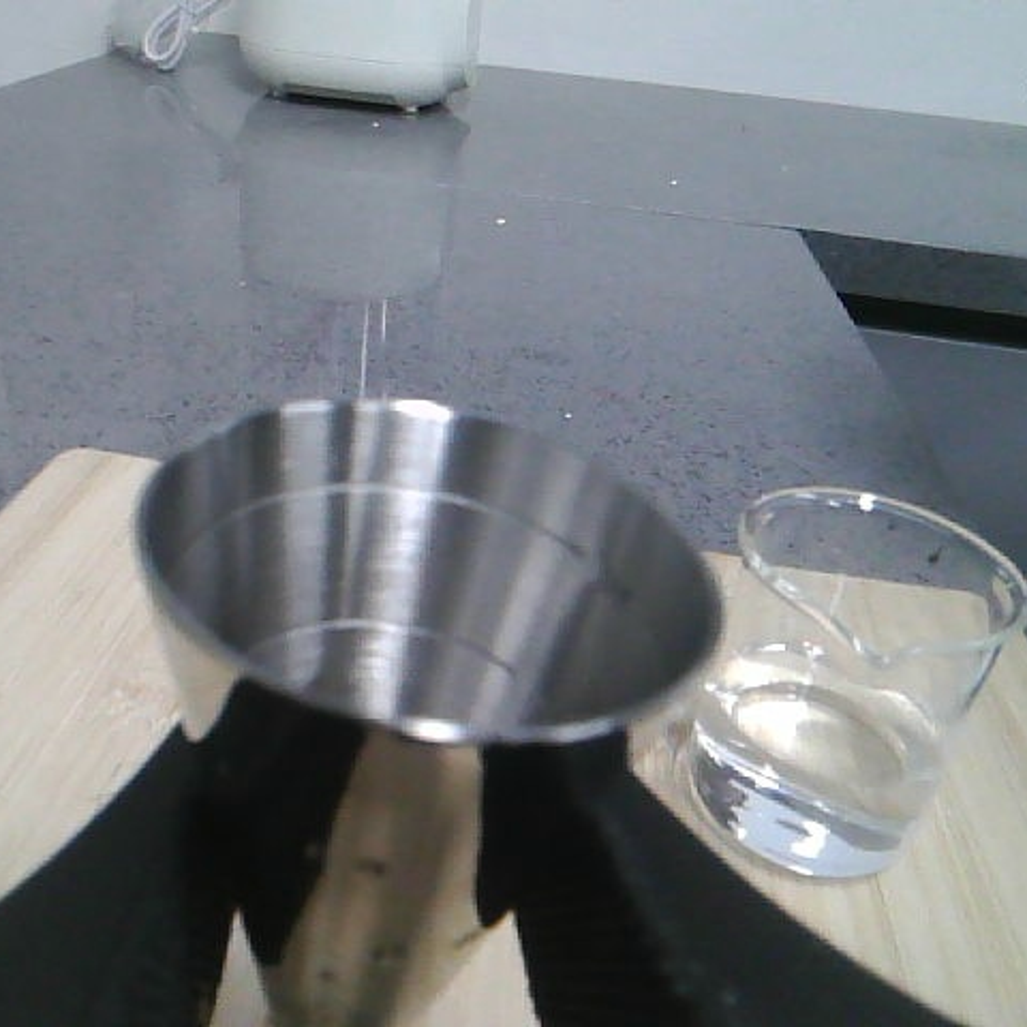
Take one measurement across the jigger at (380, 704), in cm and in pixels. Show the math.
Real size ≈ 4.4 cm
Edges: (194, 749), (716, 625)
Size in the image = sqrt((716 - 194)^2 + (749 - 625)^2) = 537 px
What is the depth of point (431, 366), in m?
0.450
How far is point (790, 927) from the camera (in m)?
0.074
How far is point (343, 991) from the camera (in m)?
0.100
